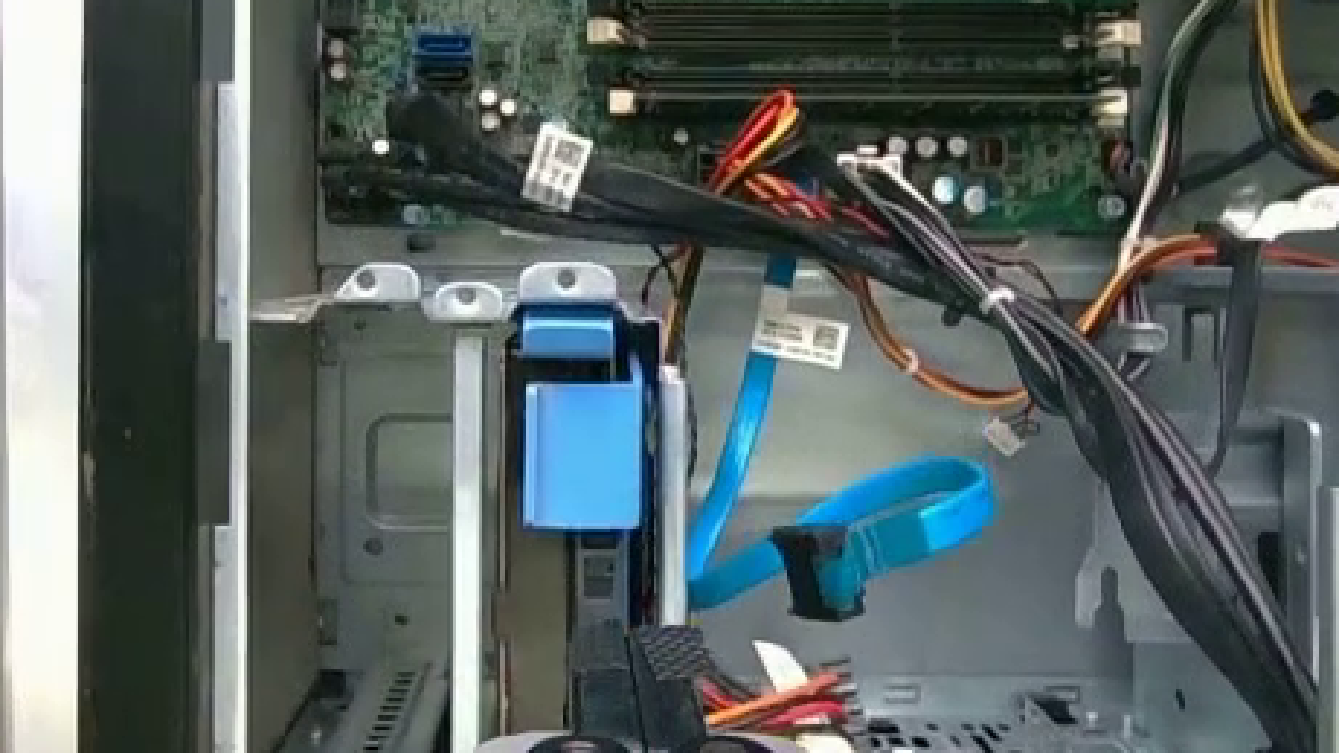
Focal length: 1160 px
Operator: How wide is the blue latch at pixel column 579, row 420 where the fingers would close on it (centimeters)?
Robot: 2.1 cm
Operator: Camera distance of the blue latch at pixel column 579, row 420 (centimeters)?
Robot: 20.9 cm
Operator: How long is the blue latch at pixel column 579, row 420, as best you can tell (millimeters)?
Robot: 40 mm
